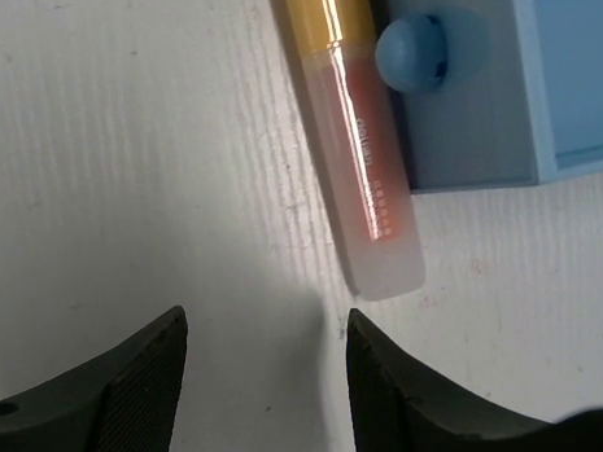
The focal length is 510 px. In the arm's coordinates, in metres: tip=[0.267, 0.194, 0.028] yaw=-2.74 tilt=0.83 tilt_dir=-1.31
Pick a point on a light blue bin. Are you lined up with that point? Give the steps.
Light blue bin: pixel (572, 80)
Spot straight below the gripper: (259, 312)
Offset right in the picture ≈ 0.106 m
Offset up in the picture ≈ 0.078 m
Picture right, in the arm's axes = (cos(yaw), sin(yaw)) = (cos(-2.74), sin(-2.74)) = (-0.920, -0.391)
Picture up, in the arm's axes = (-sin(yaw), cos(yaw)) = (0.391, -0.920)
Move = offset right · picture right + offset up · picture up = 0.106 · (-0.920, -0.391) + 0.078 · (0.391, -0.920) = (-0.067, -0.113) m
Target = tip + move = (0.267, 0.194) + (-0.067, -0.113) = (0.200, 0.081) m
Distance to move = √((-0.067)² + (-0.113)²) = 0.131 m
Lined up (within 0.02 m)? 0.131 ≥ 0.02, so no
